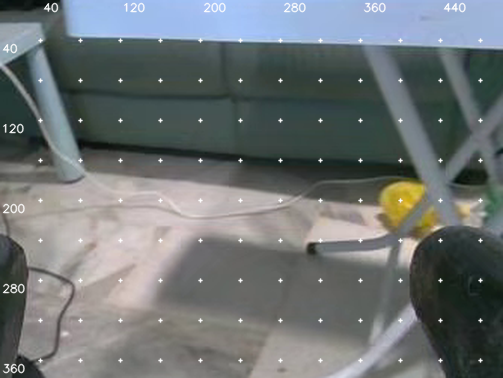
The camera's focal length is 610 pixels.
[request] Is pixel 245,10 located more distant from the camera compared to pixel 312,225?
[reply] Nope
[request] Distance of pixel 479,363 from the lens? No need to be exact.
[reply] 84 mm
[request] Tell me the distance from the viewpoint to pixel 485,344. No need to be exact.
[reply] 83 mm
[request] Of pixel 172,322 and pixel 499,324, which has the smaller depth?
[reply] Pixel 499,324
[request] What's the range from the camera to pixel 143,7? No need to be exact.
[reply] 501 mm
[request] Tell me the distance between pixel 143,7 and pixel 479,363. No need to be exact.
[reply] 466 mm
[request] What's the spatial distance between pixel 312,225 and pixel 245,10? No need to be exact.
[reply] 989 mm
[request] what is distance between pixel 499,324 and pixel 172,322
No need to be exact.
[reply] 1135 mm
